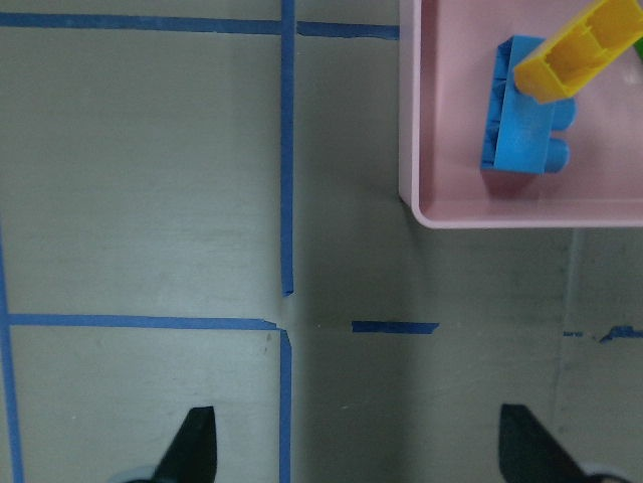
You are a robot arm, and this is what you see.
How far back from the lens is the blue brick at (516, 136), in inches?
The camera is 13.4 in from the blue brick at (516, 136).

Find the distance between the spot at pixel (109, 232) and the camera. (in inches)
I'd estimate 15.2 in.

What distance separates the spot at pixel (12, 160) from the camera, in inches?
Roughly 14.8 in from the viewpoint.

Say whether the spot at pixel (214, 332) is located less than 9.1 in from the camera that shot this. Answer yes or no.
no

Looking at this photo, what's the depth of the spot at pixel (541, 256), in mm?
391 mm.

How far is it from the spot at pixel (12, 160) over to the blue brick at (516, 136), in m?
About 0.394 m, straight-line.

